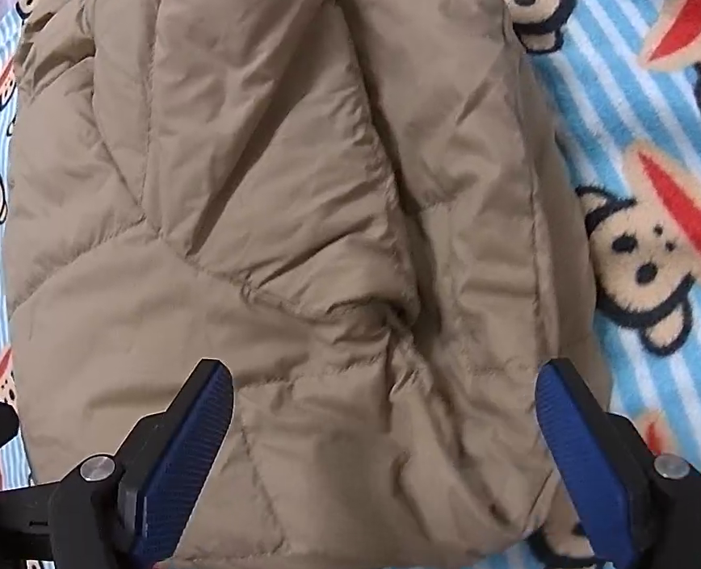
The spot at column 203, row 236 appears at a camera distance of 172 millimeters.
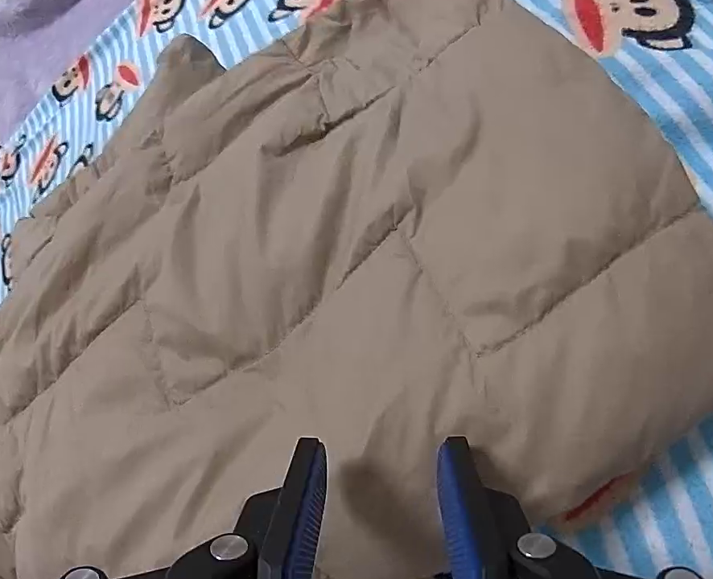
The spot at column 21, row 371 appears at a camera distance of 260 millimeters.
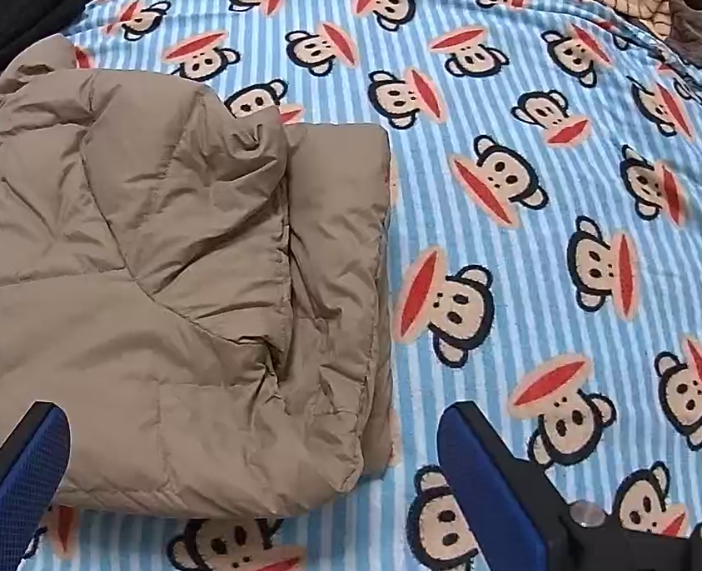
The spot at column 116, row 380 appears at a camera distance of 267 millimeters.
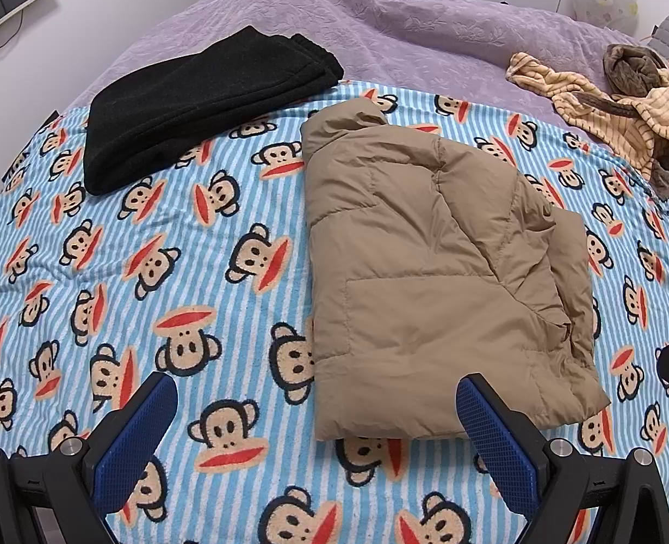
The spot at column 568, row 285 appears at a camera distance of 317 millimeters.
